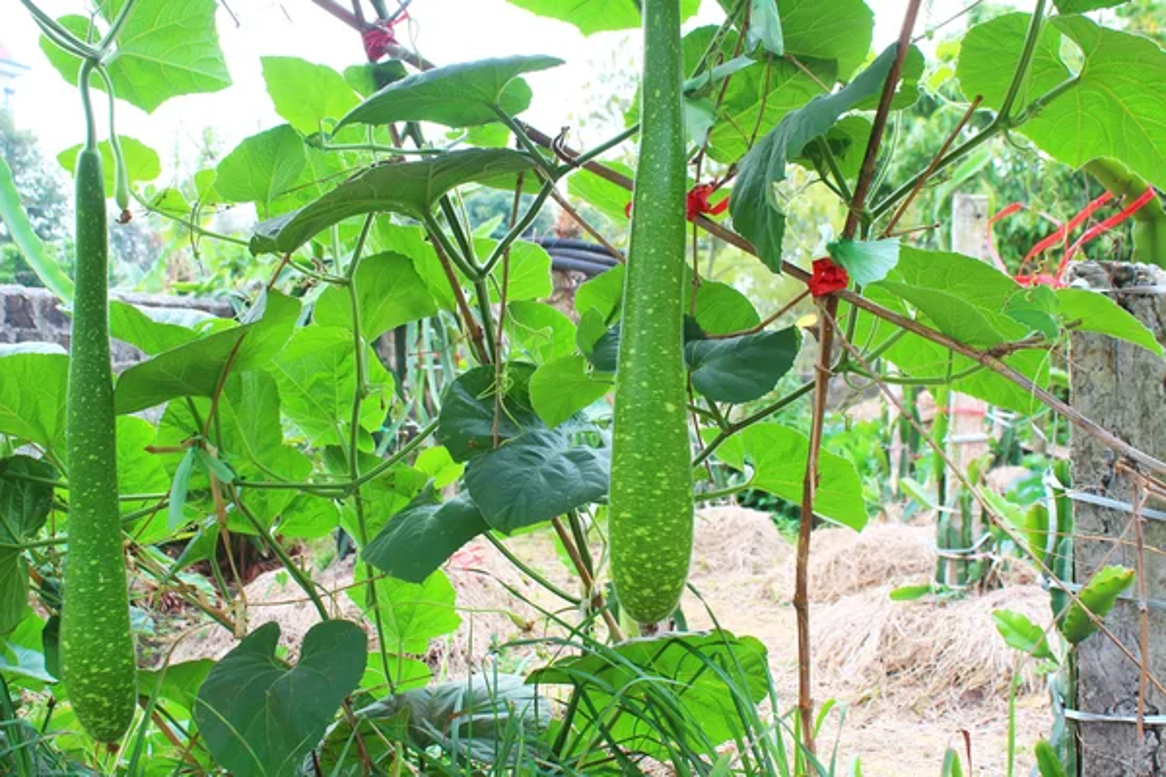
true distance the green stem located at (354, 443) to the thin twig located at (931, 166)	0.61 meters.
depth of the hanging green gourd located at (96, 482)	1.12 meters.
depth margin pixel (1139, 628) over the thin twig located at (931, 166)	0.38 meters.
